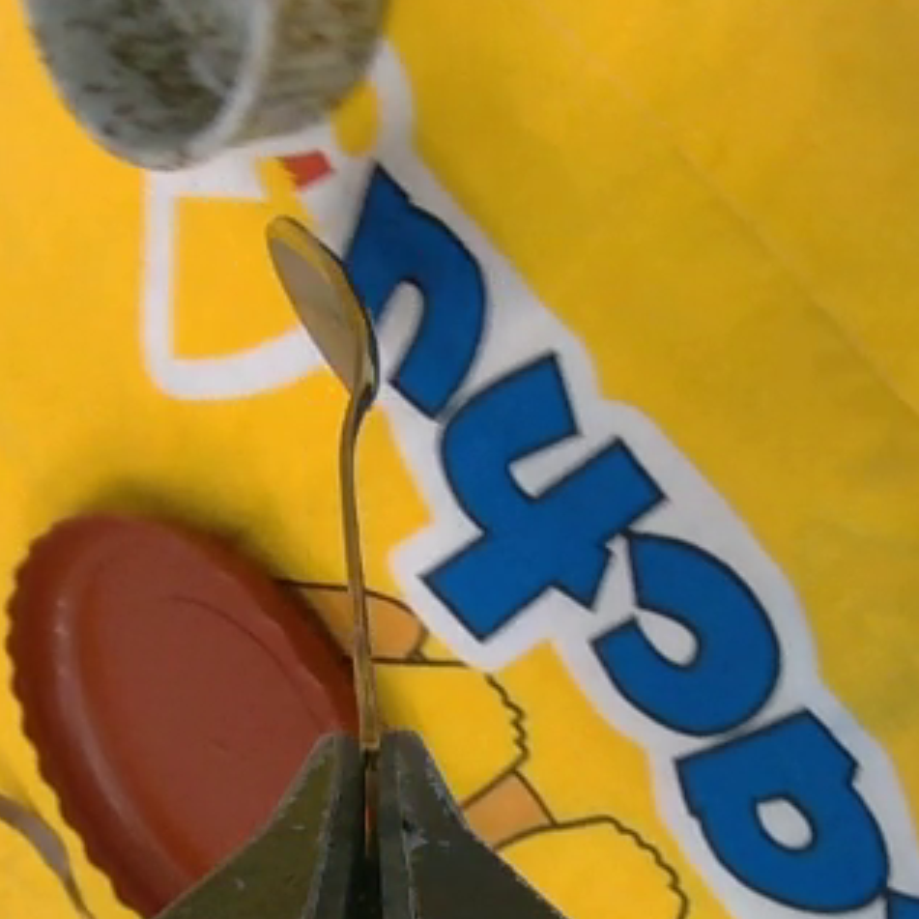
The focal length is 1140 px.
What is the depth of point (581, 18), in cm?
20.3
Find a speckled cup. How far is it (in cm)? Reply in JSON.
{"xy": [204, 18], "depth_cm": 25.1}
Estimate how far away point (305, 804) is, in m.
0.114
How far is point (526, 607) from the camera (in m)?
0.266
